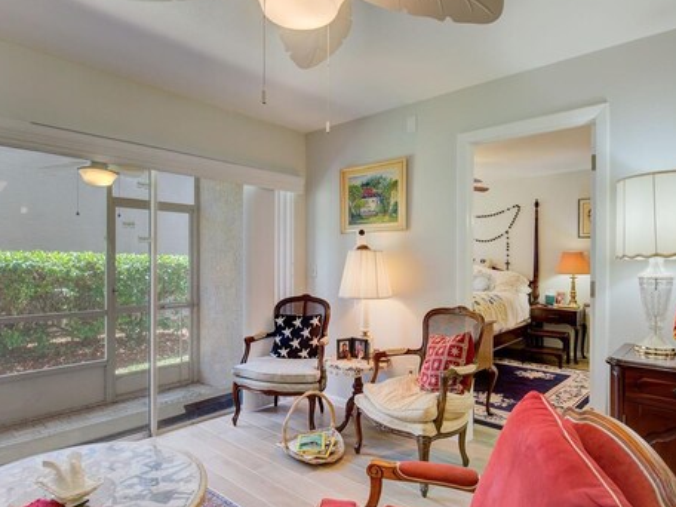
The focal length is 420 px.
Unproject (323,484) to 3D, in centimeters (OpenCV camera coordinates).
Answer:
(-8, 135, 244)

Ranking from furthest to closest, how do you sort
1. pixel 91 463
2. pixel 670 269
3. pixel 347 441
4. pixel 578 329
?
pixel 578 329
pixel 347 441
pixel 670 269
pixel 91 463

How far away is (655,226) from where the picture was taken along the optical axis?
197 centimetres

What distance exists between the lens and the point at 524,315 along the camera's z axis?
5.14 metres

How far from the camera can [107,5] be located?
207 cm

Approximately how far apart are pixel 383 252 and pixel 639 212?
182cm

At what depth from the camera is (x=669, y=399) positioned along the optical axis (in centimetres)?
181

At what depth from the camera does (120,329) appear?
11.1 feet

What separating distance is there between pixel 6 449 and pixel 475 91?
13.4 ft

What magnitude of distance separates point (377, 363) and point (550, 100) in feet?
6.85

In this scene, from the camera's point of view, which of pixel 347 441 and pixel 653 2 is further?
pixel 347 441

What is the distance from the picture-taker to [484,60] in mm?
2603

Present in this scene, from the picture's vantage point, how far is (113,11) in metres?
2.12

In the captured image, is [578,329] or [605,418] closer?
[605,418]

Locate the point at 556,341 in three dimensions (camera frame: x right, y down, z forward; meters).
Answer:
(2.90, 1.17, 5.55)

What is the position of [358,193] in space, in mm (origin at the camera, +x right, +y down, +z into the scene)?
(175, -519, 3668)

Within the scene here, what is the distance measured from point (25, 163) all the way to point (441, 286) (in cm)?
303

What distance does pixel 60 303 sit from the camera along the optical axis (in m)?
3.14

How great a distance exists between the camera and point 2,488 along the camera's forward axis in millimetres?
1580

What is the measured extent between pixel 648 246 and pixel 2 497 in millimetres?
2864

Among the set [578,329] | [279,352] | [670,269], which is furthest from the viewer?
[578,329]

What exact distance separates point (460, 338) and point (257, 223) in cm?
217

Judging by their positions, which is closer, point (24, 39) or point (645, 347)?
point (645, 347)
